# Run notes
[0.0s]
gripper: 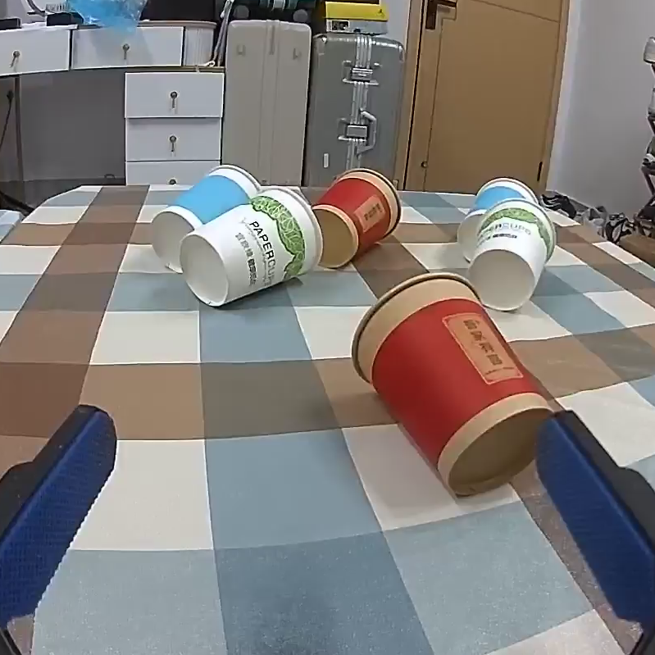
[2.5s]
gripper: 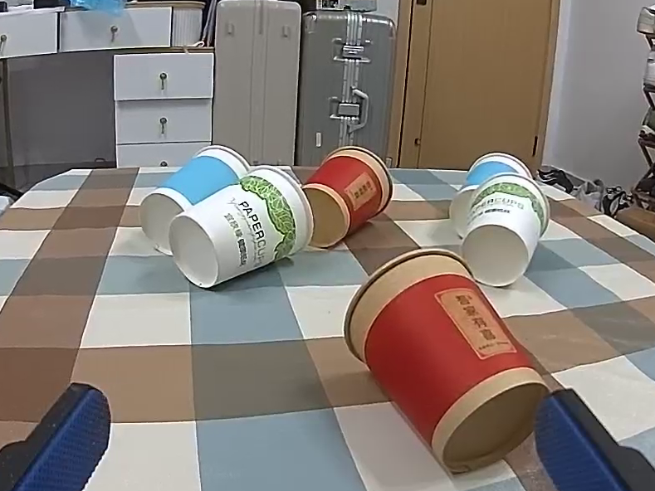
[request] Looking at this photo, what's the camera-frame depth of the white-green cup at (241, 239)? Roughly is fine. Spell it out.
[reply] Thirty-three centimetres
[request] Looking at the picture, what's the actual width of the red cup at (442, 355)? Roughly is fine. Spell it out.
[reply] Six centimetres
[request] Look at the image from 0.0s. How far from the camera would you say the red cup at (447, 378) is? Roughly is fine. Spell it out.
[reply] Twenty centimetres
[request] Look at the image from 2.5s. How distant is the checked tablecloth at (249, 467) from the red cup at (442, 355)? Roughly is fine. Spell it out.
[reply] Nine centimetres
